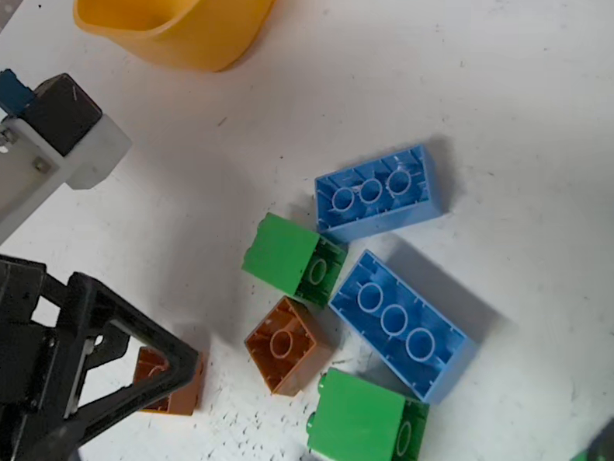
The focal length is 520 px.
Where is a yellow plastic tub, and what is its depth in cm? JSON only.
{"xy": [187, 16], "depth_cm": 34.1}
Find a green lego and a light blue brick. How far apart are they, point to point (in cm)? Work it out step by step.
Green lego: pixel (369, 424), depth ≈ 21.5 cm
Light blue brick: pixel (373, 197), depth ≈ 28.2 cm
Offset across the image ≈ 8.2 cm
Depth offset = 28.2 - 21.5 = 6.7 cm
Total distance = sqrt(offset across the image^2 + depth offset^2) = sqrt(8.2^2 + 6.7^2) = 10.6 cm
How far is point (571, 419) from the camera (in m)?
0.210
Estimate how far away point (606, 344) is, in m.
0.215
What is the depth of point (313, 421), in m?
0.226
